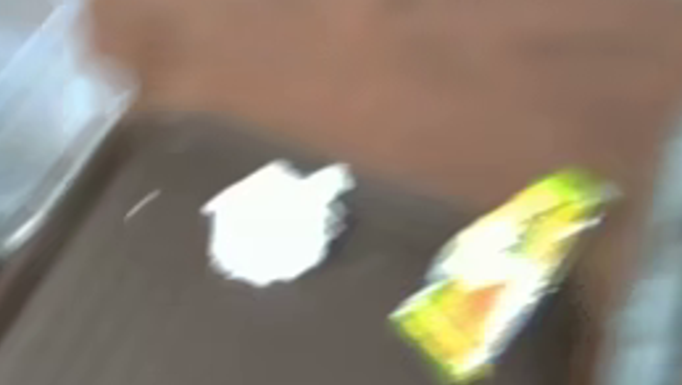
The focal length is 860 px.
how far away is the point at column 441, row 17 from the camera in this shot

The camera sees the point at column 441, row 17 at a depth of 61 centimetres.

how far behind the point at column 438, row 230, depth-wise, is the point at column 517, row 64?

Taking the point at column 438, row 230 as the reference, the point at column 517, row 64 is farther away by 8 centimetres.

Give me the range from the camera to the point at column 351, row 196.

The z-distance from the camera to the point at column 351, row 196 is 51 centimetres.

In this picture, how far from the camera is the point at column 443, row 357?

The camera sees the point at column 443, row 357 at a depth of 45 centimetres.

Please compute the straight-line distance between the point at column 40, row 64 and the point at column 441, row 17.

The real-world distance between the point at column 40, row 64 and the point at column 441, row 17 is approximately 28 centimetres.

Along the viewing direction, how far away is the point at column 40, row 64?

The photo places the point at column 40, row 64 at a depth of 46 centimetres.

